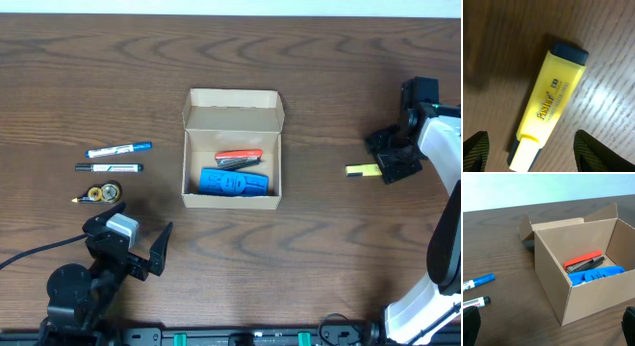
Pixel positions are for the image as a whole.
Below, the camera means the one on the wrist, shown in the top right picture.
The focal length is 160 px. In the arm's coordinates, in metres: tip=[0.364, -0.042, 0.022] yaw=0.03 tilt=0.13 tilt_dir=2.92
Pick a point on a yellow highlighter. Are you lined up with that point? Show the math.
Yellow highlighter: at (551, 102)
Going straight down, the gripper lands at: (533, 122)
Error right in the image: about 0.012 m
Error up in the image: about 0.018 m
Image right, in the arm's axes = (cos(yaw), sin(yaw)) = (cos(0.03), sin(0.03)) = (1.000, 0.030)
Image up, in the arm's axes = (-sin(yaw), cos(yaw)) = (-0.030, 1.000)
Move = error right * image right + error up * image up = 0.012 * (1.000, 0.030) + 0.018 * (-0.030, 1.000) = (0.011, 0.018) m
New position = tip + move = (0.364, -0.042) + (0.011, 0.018) = (0.375, -0.024) m
Distance to move = sqrt(0.011^2 + 0.018^2) = 0.021 m
Lined up (within 0.02 m)? 0.021 >= 0.02, so no
